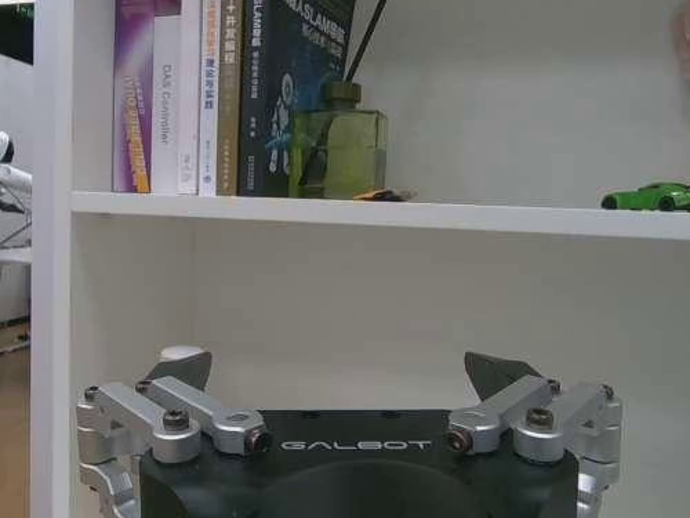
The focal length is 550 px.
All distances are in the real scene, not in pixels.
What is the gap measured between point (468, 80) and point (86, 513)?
0.606 m

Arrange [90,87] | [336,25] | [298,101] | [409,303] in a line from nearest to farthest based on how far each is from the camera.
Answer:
[90,87], [298,101], [336,25], [409,303]

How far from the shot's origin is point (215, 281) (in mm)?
698

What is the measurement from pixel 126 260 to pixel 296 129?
225 millimetres

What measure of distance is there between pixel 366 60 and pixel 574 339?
15.67 inches

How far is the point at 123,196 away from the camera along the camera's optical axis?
1.482 ft

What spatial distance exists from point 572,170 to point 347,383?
1.173ft

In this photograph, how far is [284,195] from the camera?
1.748ft

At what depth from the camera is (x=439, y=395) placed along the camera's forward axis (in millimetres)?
655

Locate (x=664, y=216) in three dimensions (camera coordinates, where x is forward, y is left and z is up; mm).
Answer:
(373, -212, 29)

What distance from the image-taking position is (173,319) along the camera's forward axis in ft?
2.172

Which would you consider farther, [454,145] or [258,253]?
[258,253]

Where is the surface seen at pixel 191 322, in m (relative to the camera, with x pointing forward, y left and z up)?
(0.710, 0.205, -0.084)

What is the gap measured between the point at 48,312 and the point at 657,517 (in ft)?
2.632

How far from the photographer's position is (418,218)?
40.7 cm

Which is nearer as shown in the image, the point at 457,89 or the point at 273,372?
the point at 457,89

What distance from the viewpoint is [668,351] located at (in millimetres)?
605

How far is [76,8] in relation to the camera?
45.2 centimetres

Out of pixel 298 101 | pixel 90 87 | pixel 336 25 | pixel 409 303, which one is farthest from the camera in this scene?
pixel 409 303

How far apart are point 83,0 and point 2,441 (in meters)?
2.457

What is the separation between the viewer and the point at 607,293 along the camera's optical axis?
0.610m

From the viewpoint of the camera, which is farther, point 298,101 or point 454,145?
point 454,145

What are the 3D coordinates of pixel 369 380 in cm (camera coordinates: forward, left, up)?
(67.0, -2.8, -14.7)
